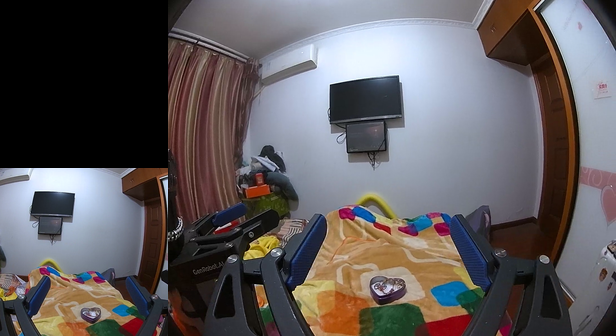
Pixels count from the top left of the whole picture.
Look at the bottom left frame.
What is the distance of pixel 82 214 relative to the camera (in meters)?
1.615

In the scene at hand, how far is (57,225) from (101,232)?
821 millimetres

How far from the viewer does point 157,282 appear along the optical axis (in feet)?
3.283

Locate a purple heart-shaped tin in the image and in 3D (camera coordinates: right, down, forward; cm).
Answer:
(91,314), at (3.2, 30.5, 39.2)

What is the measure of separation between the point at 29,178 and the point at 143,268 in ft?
10.377

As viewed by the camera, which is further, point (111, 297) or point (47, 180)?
point (47, 180)

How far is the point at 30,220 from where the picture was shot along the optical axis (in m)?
1.394

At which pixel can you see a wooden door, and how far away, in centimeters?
[153,249], 168.7 centimeters

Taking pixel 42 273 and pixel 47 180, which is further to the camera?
pixel 47 180

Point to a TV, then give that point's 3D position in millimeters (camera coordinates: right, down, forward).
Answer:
(53, 204), at (-518, -779, 1383)

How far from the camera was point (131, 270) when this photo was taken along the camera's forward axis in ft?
7.044

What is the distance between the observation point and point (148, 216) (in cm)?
179.7

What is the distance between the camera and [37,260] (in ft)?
5.060

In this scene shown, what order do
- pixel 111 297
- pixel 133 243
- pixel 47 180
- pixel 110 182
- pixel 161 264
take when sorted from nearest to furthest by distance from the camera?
pixel 111 297 → pixel 161 264 → pixel 47 180 → pixel 110 182 → pixel 133 243

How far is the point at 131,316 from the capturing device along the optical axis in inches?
14.29

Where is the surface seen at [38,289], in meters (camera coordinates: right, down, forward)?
(-0.051, 0.042, 0.093)

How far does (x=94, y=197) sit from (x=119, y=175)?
96.7 cm

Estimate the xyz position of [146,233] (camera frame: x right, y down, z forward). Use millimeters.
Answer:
(1472, -425, 1886)

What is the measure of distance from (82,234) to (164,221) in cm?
135.0

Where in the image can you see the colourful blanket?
(72,293)

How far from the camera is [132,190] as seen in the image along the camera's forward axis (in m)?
1.523
